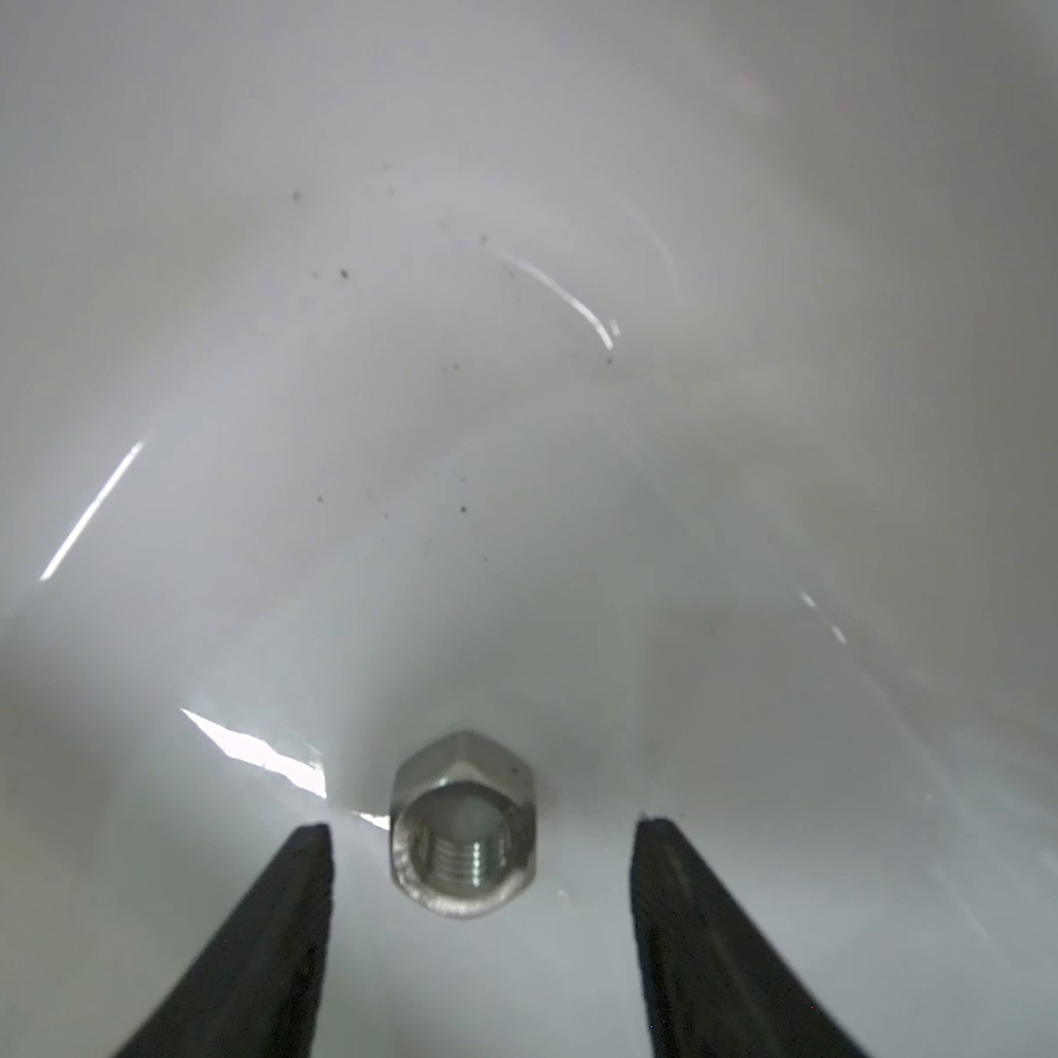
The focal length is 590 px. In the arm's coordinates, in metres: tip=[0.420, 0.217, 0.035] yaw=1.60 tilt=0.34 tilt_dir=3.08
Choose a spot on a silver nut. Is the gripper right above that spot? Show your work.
Silver nut: pixel (464, 809)
Going straight down, the gripper lands at: (479, 843)
Error right in the picture ≈ -0.003 m
Error up in the picture ≈ 0.004 m
Picture right, in the arm's axes = (cos(yaw), sin(yaw)) = (cos(1.60), sin(1.60)) = (-0.029, 1.000)
Picture up, in the arm's axes = (-sin(yaw), cos(yaw)) = (-1.000, -0.029)
Move = error right × picture right + error up × picture up = -0.003 × (-0.029, 1.000) + 0.004 × (-1.000, -0.029) = (-0.004, -0.003) m
Goal = tip + move = (0.420, 0.217) + (-0.004, -0.003) = (0.416, 0.214) m
Distance to move = √((-0.004)² + (-0.003)²) = 0.005 m
Lined up (within 0.02 m)? 0.005 < 0.02, so yes
